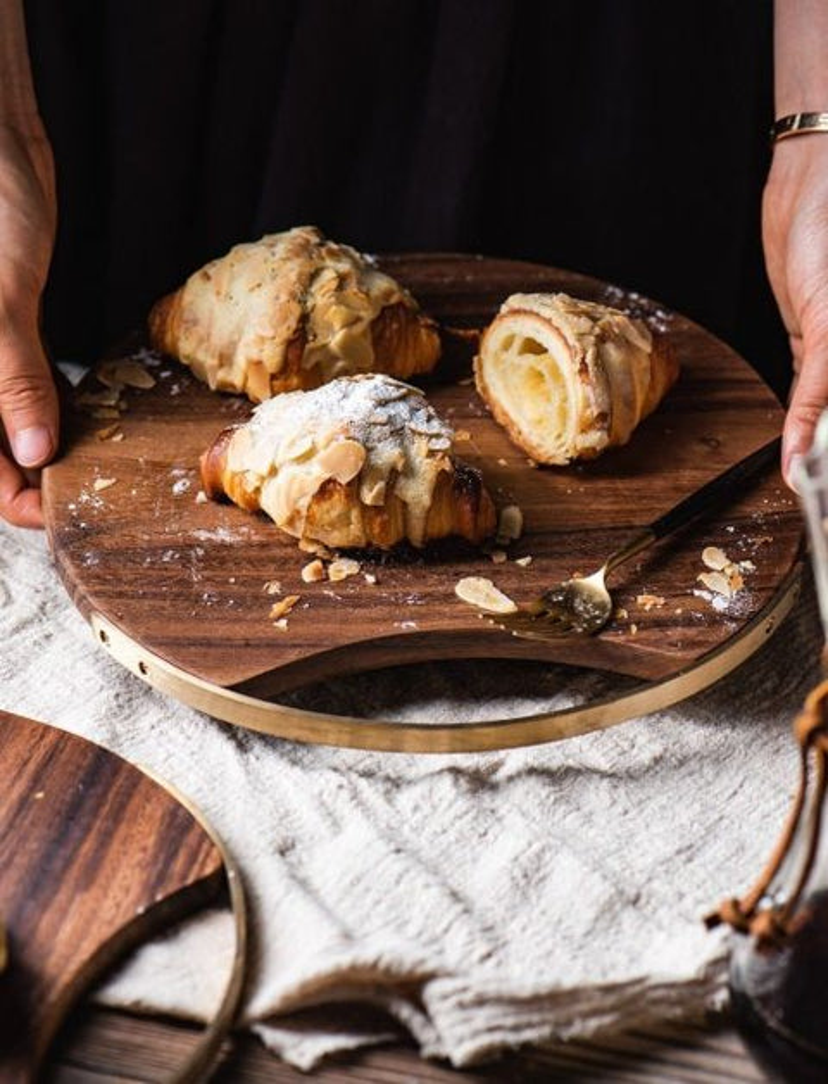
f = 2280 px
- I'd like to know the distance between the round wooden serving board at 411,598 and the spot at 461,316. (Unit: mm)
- Roughly 239 mm.
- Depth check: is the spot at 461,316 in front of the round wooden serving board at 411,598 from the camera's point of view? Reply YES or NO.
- NO
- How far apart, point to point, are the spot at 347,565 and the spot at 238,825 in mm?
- Around 132 mm.
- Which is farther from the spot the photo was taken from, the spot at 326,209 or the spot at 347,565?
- The spot at 326,209.
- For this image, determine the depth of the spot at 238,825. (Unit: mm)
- 870 mm from the camera.
